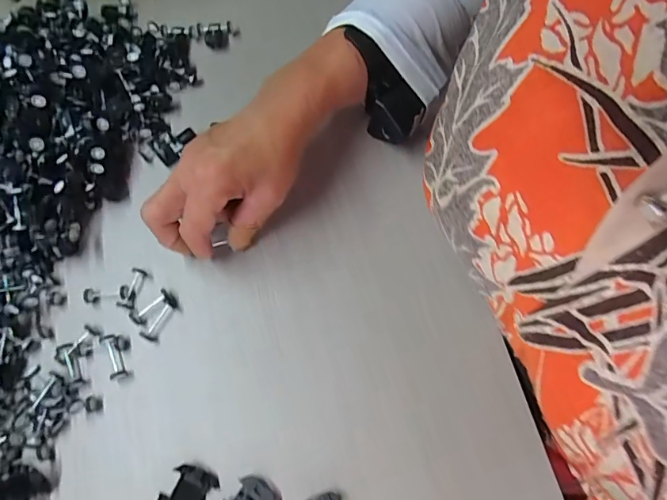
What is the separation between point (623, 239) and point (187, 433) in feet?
0.892

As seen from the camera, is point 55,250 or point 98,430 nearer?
point 98,430

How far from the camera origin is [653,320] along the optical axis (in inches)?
6.97

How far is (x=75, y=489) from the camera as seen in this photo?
298 mm

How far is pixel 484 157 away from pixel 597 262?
0.076 meters

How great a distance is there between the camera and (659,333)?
0.579 feet

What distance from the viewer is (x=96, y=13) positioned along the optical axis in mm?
439

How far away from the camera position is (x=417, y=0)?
1.135 feet

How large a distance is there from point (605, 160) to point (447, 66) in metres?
0.219

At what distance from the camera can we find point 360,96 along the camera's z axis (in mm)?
354

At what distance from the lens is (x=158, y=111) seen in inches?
15.75

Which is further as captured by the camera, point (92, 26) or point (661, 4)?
point (92, 26)

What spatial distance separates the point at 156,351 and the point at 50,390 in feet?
0.224

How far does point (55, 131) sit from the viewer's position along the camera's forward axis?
1.179 ft

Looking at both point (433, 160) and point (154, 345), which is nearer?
point (433, 160)

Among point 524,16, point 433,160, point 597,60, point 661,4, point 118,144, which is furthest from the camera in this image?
point 118,144

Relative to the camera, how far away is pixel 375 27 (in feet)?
1.062

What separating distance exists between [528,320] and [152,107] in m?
0.342

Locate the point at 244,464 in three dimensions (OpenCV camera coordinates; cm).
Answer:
(-5.6, 13.5, 29.6)

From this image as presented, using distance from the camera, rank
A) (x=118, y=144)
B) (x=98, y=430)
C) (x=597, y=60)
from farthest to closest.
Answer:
(x=118, y=144), (x=98, y=430), (x=597, y=60)

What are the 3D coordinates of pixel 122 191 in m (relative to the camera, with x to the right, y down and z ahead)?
(-0.173, -0.048, 0.380)

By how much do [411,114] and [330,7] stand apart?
924 millimetres

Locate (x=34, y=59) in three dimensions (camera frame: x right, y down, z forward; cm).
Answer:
(-24.0, -15.3, 37.2)
